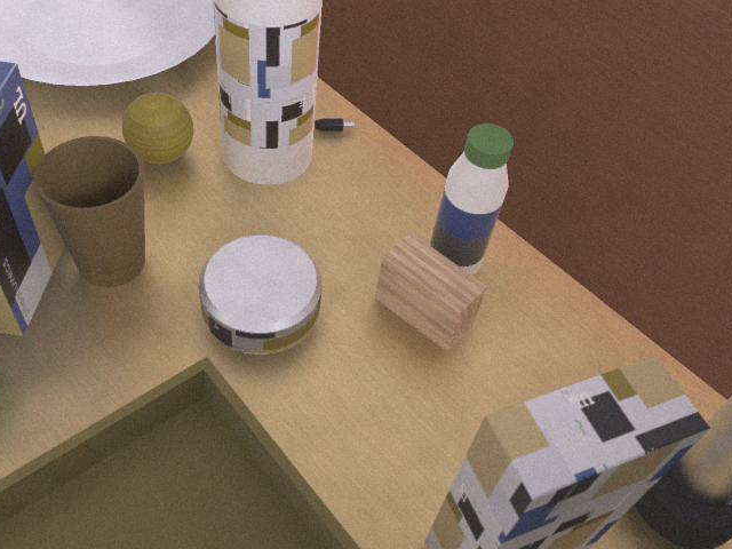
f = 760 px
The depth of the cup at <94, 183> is 0.53 metres.
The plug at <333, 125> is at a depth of 0.67 metres.
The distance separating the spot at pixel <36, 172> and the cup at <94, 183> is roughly 0.05 metres.
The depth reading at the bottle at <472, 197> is 0.52 metres.
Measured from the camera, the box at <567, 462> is 0.32 metres away.
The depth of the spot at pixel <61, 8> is 0.74 metres.
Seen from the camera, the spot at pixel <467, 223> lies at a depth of 0.54 metres.
